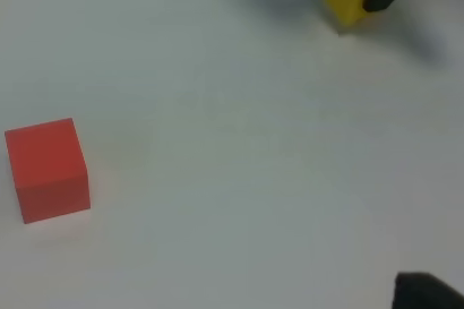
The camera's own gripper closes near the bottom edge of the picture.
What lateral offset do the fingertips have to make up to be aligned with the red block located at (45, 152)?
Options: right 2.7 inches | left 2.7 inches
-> left 2.7 inches
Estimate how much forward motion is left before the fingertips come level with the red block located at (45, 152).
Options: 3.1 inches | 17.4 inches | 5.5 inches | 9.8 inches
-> 9.8 inches
